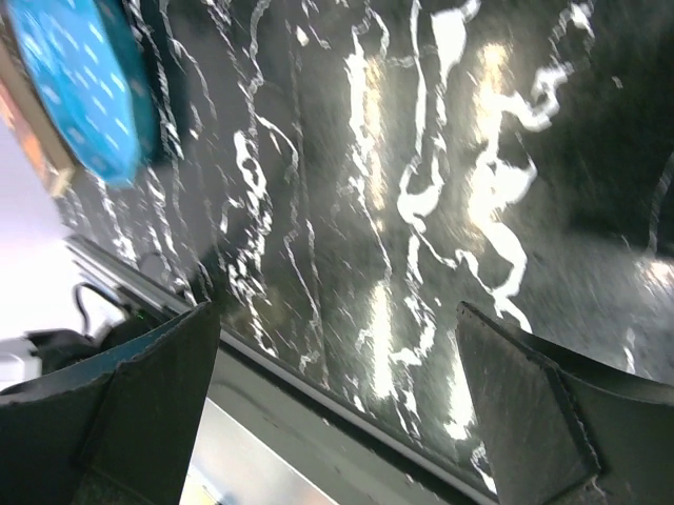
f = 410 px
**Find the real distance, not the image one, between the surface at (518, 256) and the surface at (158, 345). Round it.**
0.15m

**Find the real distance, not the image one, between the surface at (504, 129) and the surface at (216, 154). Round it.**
0.21m

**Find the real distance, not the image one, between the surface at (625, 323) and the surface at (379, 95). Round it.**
0.14m

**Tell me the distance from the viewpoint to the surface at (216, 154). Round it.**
0.30m

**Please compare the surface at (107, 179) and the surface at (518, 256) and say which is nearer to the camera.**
the surface at (518, 256)

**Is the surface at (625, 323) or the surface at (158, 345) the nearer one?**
the surface at (158, 345)

